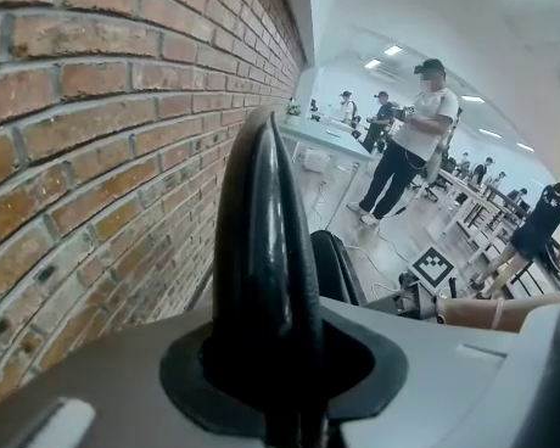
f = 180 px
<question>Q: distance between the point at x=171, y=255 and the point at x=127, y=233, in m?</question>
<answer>0.23 metres</answer>
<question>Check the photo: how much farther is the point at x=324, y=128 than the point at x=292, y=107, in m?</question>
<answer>0.48 metres</answer>
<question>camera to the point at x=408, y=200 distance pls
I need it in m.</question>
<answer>3.02 metres</answer>
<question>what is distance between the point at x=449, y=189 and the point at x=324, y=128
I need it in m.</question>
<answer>3.91 metres</answer>
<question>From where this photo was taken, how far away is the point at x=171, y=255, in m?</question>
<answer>0.53 metres</answer>
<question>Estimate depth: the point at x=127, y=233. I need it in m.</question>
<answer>0.32 metres</answer>
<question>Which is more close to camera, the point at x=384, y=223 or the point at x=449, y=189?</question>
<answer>the point at x=384, y=223</answer>
